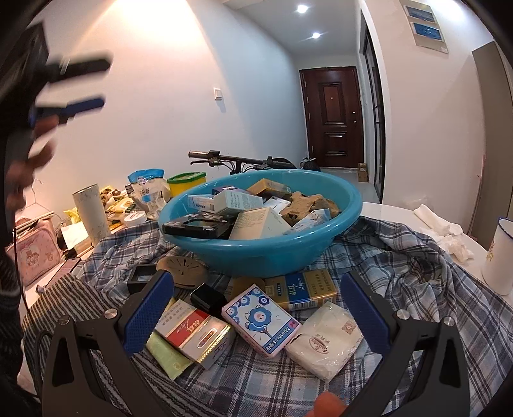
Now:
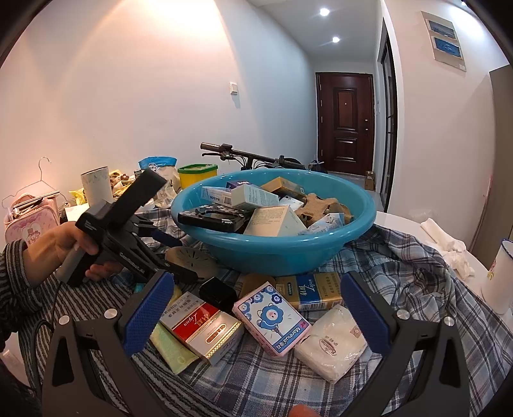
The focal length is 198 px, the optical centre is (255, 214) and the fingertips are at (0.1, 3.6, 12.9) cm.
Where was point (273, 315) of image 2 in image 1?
[261, 317]
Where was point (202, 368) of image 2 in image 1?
[197, 372]
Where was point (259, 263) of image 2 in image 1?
[247, 266]
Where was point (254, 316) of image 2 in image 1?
[242, 319]
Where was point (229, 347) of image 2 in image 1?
[221, 350]
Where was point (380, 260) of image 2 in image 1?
[371, 253]
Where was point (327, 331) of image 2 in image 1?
[318, 329]
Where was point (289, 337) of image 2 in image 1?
[278, 338]
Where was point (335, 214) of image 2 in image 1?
[320, 210]
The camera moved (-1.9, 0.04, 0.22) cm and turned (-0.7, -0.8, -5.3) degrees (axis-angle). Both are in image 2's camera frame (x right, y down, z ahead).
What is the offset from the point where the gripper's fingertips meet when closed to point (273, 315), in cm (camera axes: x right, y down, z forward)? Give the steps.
Match in image 1: (261, 317)
Lens distortion: too large to triangulate
Depth by eye ≈ 17.9 cm
Right of the camera ≈ 1.8 cm
Down from the camera ≈ 10.1 cm
From the fingertips = (right, down, depth) - fingertips = (1.8, 10.1, 17.9) - (0.1, 3.6, 12.9) = (1.7, 6.5, 5.0) cm
If I closed now, would that point be between the fingertips? no
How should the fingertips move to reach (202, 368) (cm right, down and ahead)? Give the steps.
Match in image 1: (197, 372)
Lens distortion: too large to triangulate
Depth by eye ≈ 14.7 cm
Right of the camera ≈ -5.3 cm
Down from the camera ≈ 15.3 cm
From the fingertips = (right, down, depth) - fingertips = (-5.3, 15.3, 14.7) - (0.1, 3.6, 12.9) = (-5.4, 11.7, 1.8) cm
If I closed now, would that point be between the fingertips? no
